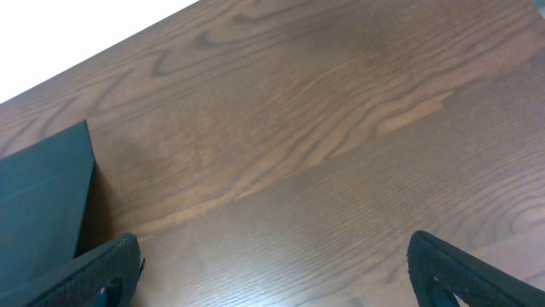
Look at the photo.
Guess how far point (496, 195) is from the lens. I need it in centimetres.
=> Maybe 35.0 cm.
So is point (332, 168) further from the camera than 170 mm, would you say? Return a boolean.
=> true
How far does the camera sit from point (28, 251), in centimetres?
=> That's 38.6 cm.
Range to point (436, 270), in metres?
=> Close to 0.075 m.
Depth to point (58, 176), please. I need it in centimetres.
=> 46.8 cm or so.
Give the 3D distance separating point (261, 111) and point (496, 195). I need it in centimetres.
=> Best guess: 33.3 cm.
